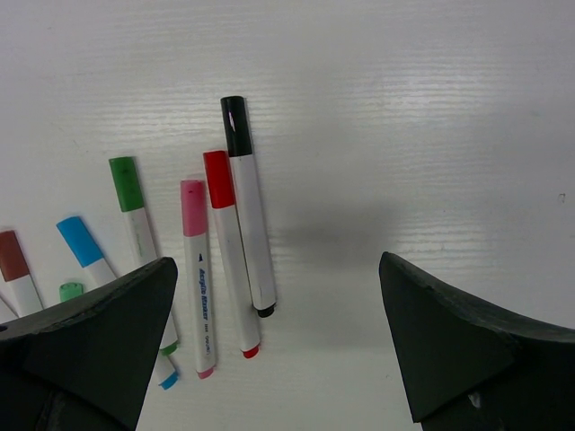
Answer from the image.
### Quick check: width of the red cap @ [216, 161] (cm)?
Approximately 1.3 cm.

### Measure the width of the pink cap @ [194, 210] from the image. Measure in cm.
About 1.3 cm across.

### Actual length of the black cap @ [234, 112], please. Measure in cm.
It's 3.1 cm long.

### Grasp planning: width of the black cap @ [234, 112] (cm)?
Maybe 1.3 cm.

### Give me a length estimate for the red cap @ [216, 161]. Measure in cm.
Estimated 3.0 cm.

### How far does the pink cap @ [194, 210] extend at its longest (cm)?
Roughly 3.1 cm at its longest.

